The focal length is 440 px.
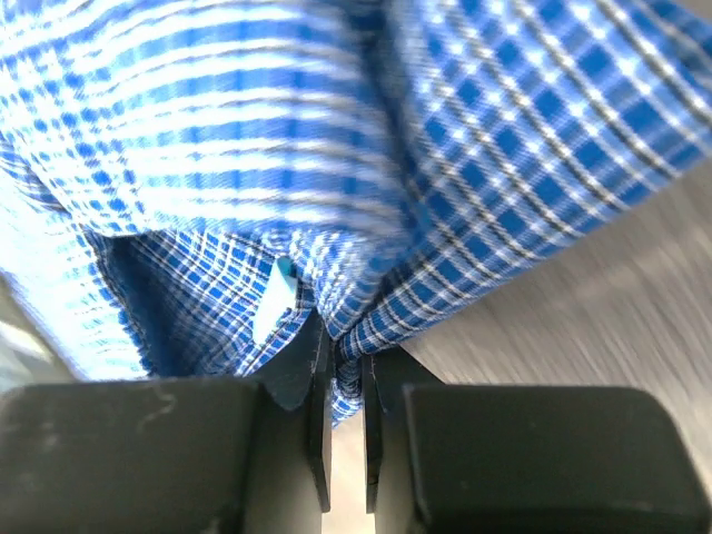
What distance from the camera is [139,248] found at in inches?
6.85

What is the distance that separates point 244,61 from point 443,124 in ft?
0.123

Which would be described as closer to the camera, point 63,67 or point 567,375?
point 63,67

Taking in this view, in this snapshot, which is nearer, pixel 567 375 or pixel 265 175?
pixel 265 175

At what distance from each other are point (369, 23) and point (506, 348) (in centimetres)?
9.8

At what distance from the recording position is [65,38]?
0.303 feet

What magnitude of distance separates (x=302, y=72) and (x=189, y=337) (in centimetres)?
14.1

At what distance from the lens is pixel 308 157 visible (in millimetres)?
83

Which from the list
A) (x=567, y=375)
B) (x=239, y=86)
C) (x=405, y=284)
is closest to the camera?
(x=239, y=86)

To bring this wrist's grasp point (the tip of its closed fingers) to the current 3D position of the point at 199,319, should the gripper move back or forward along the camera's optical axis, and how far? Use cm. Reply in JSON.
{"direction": "forward", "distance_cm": 2.8}

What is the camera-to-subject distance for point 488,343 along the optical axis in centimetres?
13.6

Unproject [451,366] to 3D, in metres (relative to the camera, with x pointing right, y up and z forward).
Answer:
(0.032, -0.034, 0.147)

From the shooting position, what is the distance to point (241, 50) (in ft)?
0.249

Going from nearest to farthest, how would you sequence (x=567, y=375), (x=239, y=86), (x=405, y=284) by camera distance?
(x=239, y=86), (x=405, y=284), (x=567, y=375)

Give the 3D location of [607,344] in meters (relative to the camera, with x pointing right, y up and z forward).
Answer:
(0.067, -0.021, 0.116)

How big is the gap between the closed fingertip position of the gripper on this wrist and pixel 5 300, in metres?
0.354

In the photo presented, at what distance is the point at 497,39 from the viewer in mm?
72

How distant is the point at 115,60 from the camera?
85mm

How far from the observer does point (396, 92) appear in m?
0.082

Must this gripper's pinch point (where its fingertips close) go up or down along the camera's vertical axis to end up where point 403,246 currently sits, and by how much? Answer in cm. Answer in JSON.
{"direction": "up", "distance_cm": 2.2}

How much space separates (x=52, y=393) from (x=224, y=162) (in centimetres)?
5.9

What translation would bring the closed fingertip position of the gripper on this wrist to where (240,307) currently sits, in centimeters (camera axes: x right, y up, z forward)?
(-4.1, 0.3, 1.5)

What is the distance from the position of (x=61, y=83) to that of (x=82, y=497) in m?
0.102

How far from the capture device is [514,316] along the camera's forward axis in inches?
5.00

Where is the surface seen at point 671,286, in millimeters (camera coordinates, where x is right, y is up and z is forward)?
(75, -5, 103)

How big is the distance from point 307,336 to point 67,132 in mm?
77
